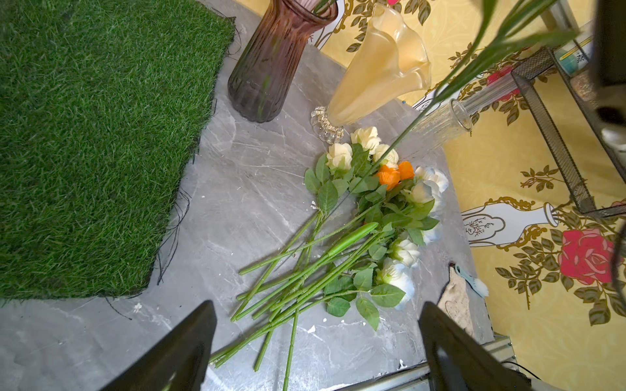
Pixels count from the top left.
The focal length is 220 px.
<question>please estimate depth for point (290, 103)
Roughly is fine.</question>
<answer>It's roughly 0.49 m from the lens.</answer>
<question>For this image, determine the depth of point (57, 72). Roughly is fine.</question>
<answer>0.27 m or so.</answer>
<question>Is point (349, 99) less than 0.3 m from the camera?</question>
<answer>no</answer>
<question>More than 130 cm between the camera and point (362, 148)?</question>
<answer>no</answer>
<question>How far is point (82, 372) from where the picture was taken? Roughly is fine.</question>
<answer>Estimated at 0.21 m.</answer>
